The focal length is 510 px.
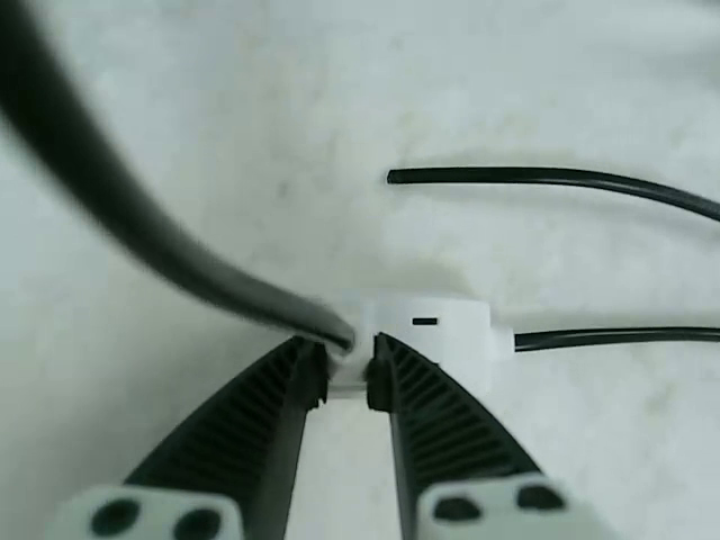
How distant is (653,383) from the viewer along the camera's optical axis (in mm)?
153

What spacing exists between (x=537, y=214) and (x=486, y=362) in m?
0.05

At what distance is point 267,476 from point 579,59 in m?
0.16

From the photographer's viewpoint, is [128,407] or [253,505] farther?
[128,407]

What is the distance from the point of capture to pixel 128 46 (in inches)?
6.88

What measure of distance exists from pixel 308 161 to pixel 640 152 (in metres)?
0.10

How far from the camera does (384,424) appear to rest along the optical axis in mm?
155

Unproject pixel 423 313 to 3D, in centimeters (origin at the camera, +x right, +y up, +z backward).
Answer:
(2.0, -1.5, -14.6)

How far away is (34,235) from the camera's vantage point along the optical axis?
16.7 centimetres

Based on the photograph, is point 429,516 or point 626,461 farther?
point 626,461

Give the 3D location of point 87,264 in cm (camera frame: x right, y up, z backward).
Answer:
(-8.6, -0.1, -16.5)

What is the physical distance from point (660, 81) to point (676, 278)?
0.06m

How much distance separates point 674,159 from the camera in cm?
16.1

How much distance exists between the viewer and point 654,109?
164 mm

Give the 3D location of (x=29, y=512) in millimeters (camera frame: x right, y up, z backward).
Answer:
(-100, -77, -157)

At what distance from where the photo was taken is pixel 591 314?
0.16 m

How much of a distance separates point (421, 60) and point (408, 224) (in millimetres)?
55

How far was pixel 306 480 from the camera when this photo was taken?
155mm

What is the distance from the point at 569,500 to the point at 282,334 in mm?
101

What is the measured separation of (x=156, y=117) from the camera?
171 millimetres

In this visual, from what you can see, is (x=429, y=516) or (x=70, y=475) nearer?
(x=429, y=516)
